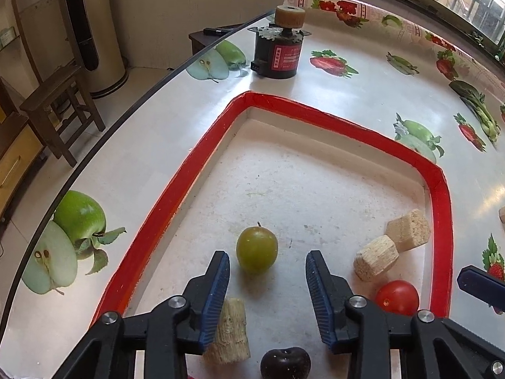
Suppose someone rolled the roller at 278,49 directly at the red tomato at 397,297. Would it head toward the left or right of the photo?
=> right
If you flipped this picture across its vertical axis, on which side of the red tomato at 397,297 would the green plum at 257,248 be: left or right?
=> right
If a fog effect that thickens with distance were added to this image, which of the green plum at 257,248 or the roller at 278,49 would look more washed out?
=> the roller
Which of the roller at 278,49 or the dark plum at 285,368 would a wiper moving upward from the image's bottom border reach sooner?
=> the dark plum
